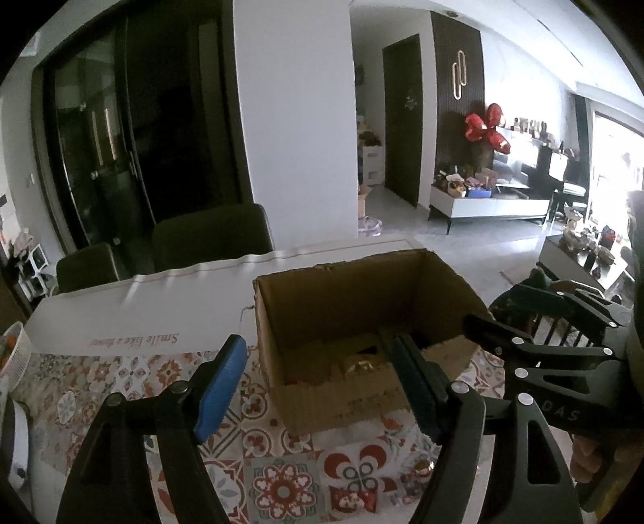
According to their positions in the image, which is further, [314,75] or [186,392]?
[314,75]

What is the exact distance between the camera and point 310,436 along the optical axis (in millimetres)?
262

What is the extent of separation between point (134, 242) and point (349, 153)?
1487mm

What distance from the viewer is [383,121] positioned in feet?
9.488

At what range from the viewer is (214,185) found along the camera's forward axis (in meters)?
1.330

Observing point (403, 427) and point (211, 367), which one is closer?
point (211, 367)

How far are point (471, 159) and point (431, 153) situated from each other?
0.489 meters

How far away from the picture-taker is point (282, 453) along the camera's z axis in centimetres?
24.3

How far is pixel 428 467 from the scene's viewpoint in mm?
197

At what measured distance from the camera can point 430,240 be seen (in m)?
2.070

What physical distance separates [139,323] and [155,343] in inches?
3.59

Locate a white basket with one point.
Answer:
(16, 351)

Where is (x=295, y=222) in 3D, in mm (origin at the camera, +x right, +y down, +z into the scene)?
(-135, -297, 1401)

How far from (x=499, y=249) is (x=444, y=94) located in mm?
1573

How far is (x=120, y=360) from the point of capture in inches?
13.74

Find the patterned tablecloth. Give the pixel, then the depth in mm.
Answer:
(121, 375), 321 mm

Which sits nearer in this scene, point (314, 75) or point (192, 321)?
point (192, 321)

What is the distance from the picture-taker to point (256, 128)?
1050mm

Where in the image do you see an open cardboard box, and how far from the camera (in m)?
(342, 298), 0.323 m

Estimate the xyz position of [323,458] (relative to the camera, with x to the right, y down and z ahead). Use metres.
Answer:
(0.005, 0.221, 0.237)
